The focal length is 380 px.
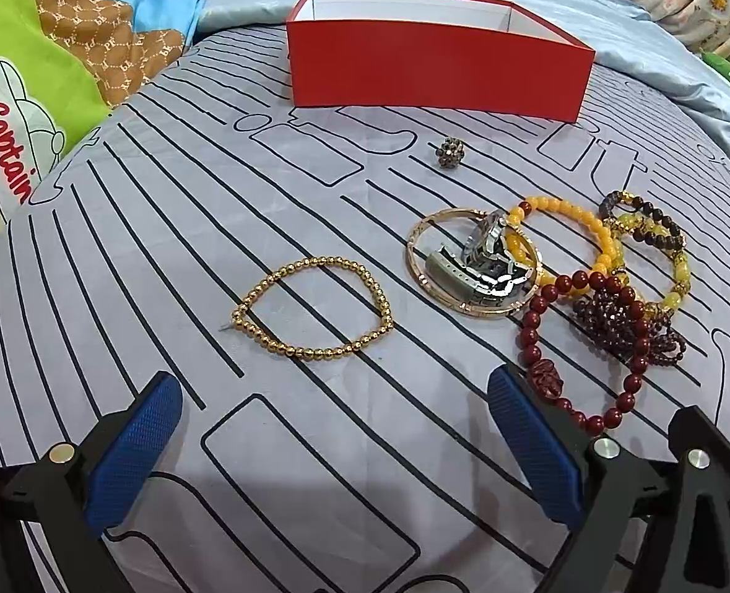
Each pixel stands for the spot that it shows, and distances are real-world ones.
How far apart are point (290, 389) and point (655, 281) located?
0.622 ft

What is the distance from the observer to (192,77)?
28.3 cm

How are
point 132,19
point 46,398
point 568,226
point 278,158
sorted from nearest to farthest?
point 46,398 → point 568,226 → point 278,158 → point 132,19

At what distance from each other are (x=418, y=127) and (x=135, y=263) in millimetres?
189

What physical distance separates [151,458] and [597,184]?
0.875ft

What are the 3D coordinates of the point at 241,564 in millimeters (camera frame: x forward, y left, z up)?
(91, 35, -84)

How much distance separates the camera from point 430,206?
0.185 metres

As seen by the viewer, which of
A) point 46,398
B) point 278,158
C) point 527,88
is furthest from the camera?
point 527,88

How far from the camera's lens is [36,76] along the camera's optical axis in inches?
6.86

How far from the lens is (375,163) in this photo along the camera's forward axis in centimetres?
20.4

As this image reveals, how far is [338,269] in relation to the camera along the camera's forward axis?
161 millimetres

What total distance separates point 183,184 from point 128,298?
0.079 m

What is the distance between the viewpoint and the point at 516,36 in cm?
19.7

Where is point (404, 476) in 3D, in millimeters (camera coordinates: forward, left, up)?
(111, -13, -57)

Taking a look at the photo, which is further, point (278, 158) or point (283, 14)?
point (283, 14)

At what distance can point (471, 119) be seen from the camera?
24.0cm

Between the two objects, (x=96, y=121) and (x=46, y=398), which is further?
(x=96, y=121)

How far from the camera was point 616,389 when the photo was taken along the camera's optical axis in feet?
0.422

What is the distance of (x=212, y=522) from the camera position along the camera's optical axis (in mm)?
98

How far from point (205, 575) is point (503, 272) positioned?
15.8 centimetres

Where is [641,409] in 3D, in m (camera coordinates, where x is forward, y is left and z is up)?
(0.122, -0.115, -0.049)

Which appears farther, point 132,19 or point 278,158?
point 132,19

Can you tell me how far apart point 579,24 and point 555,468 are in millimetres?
660
